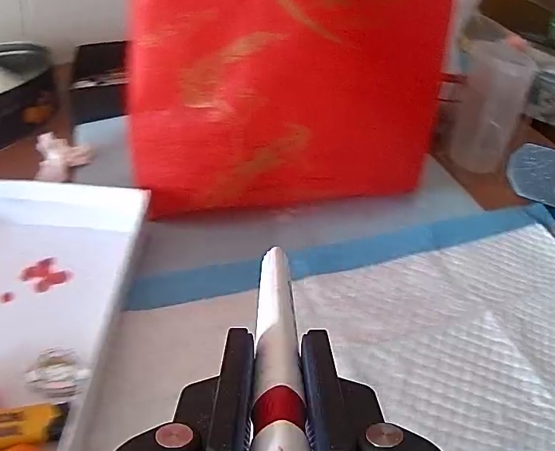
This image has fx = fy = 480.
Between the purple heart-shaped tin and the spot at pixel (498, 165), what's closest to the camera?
purple heart-shaped tin not visible
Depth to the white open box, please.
0.31 meters
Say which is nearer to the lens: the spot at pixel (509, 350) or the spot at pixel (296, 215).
the spot at pixel (509, 350)
